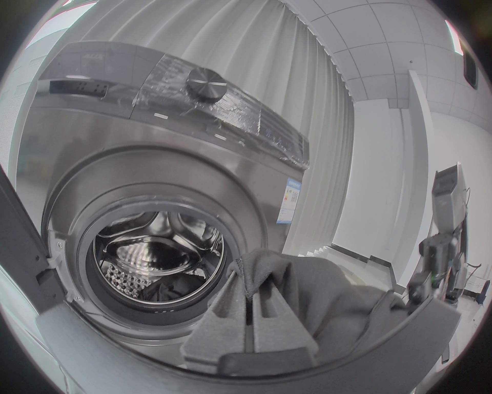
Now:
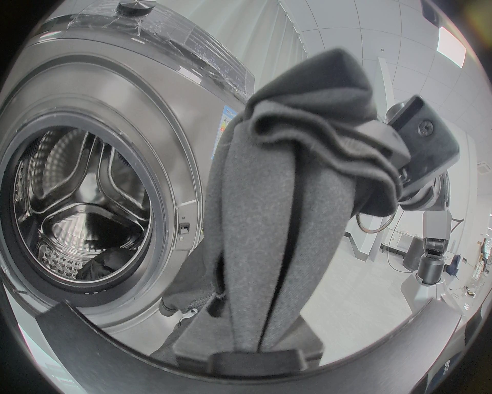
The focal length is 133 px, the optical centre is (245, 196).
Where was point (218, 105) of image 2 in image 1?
[284, 180]
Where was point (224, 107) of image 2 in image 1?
[288, 180]
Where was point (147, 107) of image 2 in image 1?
[235, 193]
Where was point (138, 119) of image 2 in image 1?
[228, 202]
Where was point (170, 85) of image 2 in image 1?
[251, 174]
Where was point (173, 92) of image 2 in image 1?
[254, 179]
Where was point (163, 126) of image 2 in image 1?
[246, 206]
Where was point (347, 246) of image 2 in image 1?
[386, 279]
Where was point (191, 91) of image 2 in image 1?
[266, 174]
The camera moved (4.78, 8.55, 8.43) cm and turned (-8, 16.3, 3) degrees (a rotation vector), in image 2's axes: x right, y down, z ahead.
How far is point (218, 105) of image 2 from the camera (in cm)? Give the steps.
Same point in image 1: (284, 180)
Lens distortion: too large to triangulate
Depth ≈ 21.1 cm
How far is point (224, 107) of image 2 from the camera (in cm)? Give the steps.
Same point in image 1: (288, 180)
Lens distortion: too large to triangulate
Depth ≈ 22.1 cm
